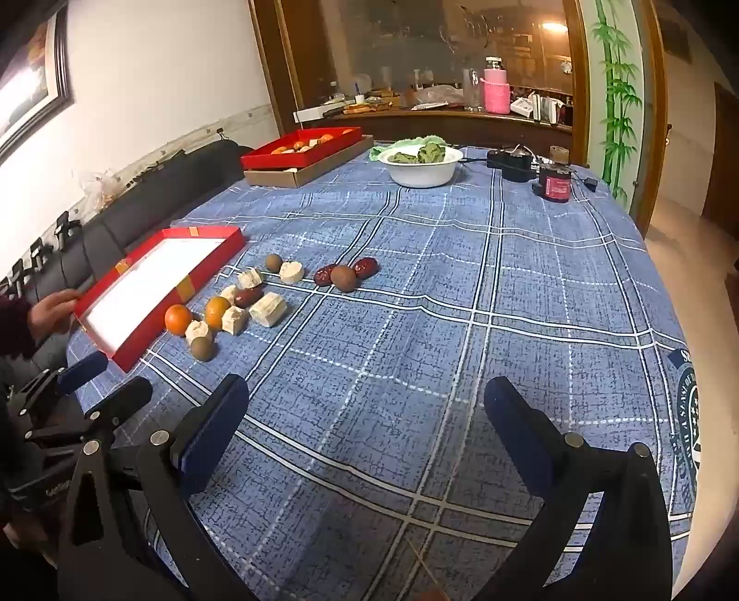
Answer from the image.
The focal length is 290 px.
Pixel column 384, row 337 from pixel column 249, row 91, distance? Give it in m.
1.895 metres
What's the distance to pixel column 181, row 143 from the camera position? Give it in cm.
116.5 centimetres
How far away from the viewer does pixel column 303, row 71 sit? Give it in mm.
1046 millimetres
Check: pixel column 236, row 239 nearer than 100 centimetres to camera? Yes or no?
Yes
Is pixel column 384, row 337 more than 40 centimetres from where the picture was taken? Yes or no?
No
